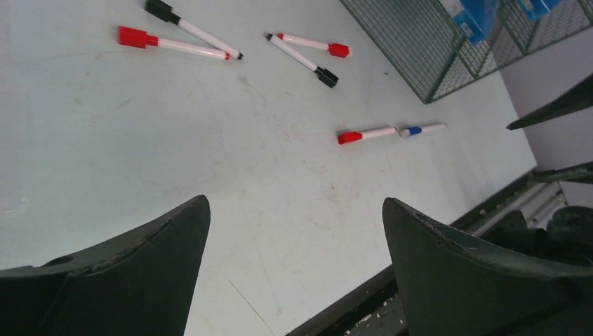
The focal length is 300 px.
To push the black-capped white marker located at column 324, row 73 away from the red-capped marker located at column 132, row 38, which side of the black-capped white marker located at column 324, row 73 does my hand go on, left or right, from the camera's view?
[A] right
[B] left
B

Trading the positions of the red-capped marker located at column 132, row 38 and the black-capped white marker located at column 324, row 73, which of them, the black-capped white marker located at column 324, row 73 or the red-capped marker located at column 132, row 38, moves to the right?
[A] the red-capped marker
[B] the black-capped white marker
A

